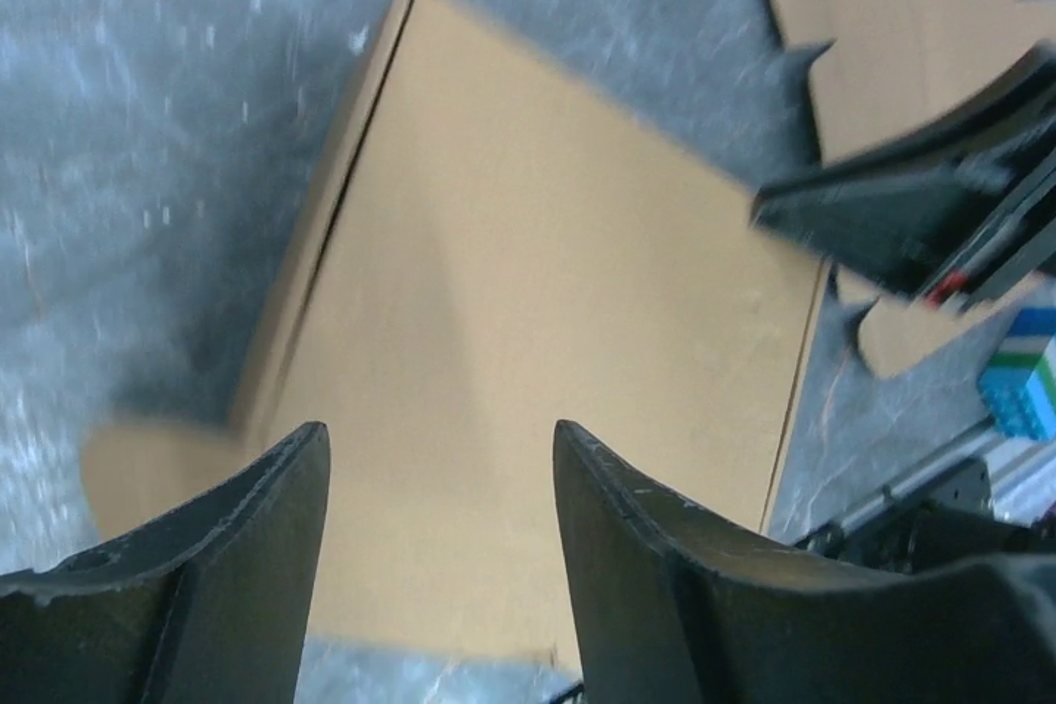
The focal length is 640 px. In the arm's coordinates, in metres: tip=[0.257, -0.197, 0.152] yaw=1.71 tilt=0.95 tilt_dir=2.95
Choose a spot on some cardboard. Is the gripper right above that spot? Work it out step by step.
Cardboard: pixel (534, 279)
Spot straight below the gripper: (344, 407)
Offset right in the image ≈ 0.080 m
Offset up in the image ≈ 0.048 m
Image right, in the arm's axes = (cos(yaw), sin(yaw)) = (cos(1.71), sin(1.71)) = (-0.139, 0.990)
Image up, in the arm's axes = (-sin(yaw), cos(yaw)) = (-0.990, -0.139)
Move = offset right × image right + offset up × image up = 0.080 × (-0.139, 0.990) + 0.048 × (-0.990, -0.139) = (-0.059, 0.073) m
New position = tip + move = (0.257, -0.197) + (-0.059, 0.073) = (0.198, -0.124) m
Length of the move = √((-0.059)² + 0.073²) = 0.094 m
Lined up (within 0.02 m)? 0.094 ≥ 0.02, so no
